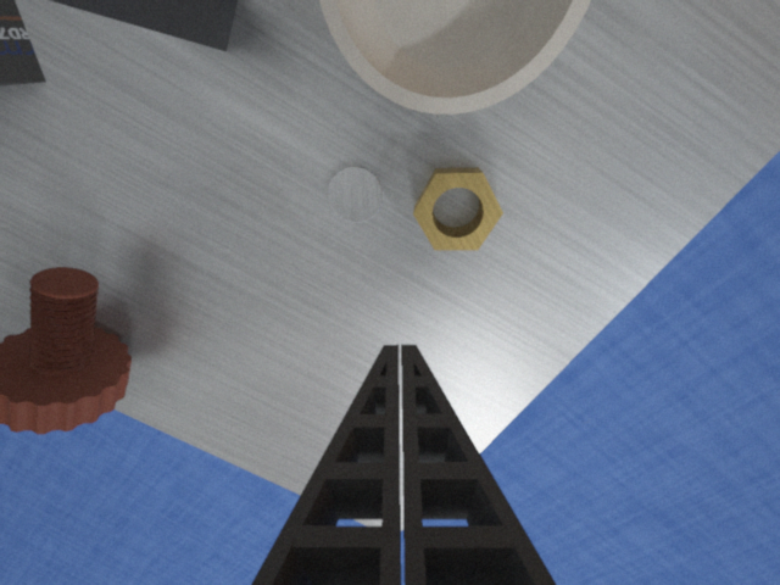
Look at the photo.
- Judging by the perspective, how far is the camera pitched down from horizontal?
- roughly 64°
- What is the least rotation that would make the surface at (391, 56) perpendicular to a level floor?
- roughly 39°
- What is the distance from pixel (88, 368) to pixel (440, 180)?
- roughly 6.4 inches
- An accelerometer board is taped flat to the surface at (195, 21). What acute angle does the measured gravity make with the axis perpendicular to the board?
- roughly 90°
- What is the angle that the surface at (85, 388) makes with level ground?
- roughly 90°
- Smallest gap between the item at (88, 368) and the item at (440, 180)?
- roughly 4.8 inches
